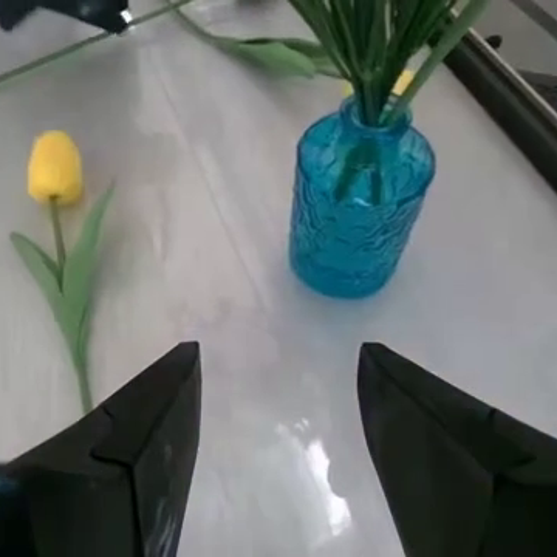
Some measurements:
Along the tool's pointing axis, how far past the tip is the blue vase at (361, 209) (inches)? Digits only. 5.0
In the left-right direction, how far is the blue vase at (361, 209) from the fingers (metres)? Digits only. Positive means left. -0.047
